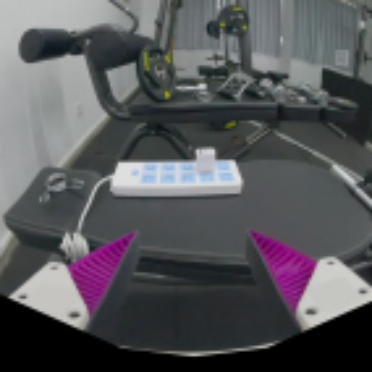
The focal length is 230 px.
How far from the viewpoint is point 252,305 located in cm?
78.7

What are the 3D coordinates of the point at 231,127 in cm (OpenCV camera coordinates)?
(46.8, -59.4, 225.2)

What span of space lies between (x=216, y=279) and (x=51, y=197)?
0.412 m

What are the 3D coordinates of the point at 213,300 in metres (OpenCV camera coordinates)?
(0.103, 0.458, 0.826)

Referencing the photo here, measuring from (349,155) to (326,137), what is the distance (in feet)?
1.431

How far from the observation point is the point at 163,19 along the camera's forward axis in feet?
5.718

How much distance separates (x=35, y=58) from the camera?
600mm

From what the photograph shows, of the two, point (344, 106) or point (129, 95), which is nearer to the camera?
point (344, 106)

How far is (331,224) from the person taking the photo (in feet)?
1.396

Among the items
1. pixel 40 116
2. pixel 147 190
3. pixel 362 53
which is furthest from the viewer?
pixel 362 53

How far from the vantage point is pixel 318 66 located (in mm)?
4022

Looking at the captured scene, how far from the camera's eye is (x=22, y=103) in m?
0.911

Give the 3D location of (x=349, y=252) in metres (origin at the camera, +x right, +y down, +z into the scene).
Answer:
(0.317, 0.149, 0.353)

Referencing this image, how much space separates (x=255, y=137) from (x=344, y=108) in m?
0.505

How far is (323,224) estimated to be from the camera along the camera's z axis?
428 millimetres

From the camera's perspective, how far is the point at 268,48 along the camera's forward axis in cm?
387.9

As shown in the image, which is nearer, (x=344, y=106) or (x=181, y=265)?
(x=181, y=265)

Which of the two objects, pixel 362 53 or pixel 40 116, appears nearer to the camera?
pixel 40 116

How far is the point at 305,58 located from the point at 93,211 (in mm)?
5254

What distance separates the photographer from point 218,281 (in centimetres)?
39.9

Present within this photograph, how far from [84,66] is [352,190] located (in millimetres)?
1979

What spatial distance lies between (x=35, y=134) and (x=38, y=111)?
0.453 ft

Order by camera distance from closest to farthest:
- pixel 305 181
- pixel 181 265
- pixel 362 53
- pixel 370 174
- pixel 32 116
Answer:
pixel 181 265 → pixel 305 181 → pixel 370 174 → pixel 32 116 → pixel 362 53
